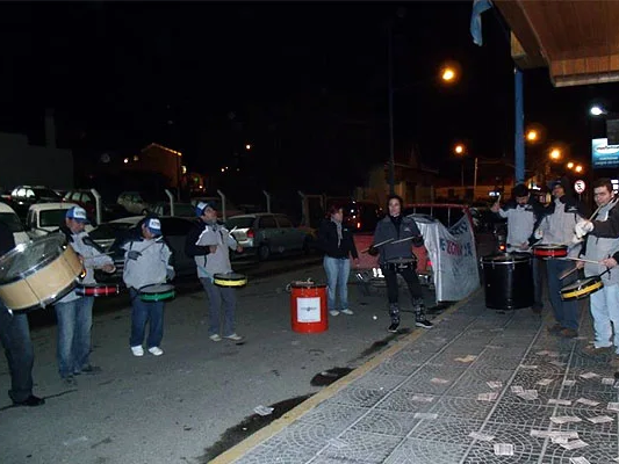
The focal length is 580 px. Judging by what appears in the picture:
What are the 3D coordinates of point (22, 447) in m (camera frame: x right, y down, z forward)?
(-2.28, 1.72, 4.66)

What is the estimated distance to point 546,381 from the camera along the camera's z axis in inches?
222

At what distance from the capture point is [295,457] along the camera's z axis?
164 inches

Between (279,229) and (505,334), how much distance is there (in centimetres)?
1284

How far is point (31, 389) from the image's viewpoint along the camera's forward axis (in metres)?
5.73

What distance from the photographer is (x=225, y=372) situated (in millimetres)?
6553

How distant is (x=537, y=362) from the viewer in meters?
6.31

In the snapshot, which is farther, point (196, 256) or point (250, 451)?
point (196, 256)

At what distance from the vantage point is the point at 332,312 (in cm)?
974

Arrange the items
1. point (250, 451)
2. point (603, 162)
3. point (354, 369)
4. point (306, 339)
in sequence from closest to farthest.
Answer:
point (250, 451) → point (354, 369) → point (306, 339) → point (603, 162)

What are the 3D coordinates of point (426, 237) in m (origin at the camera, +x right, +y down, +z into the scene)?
(1.96, 0.09, 9.60)

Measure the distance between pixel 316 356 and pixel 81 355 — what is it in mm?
2724

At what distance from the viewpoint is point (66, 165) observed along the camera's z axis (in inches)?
1638

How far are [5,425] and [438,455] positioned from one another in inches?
147

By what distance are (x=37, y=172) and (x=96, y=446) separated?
128 ft

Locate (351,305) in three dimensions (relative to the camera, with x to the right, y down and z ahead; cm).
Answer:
(78, 137, 1073)

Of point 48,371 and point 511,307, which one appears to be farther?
point 511,307

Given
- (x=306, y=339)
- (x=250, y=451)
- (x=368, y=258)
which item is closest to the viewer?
(x=250, y=451)

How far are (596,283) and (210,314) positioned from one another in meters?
4.88

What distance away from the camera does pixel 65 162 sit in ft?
136

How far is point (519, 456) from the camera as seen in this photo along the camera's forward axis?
4.03 meters

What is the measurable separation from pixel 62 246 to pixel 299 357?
3.13 m
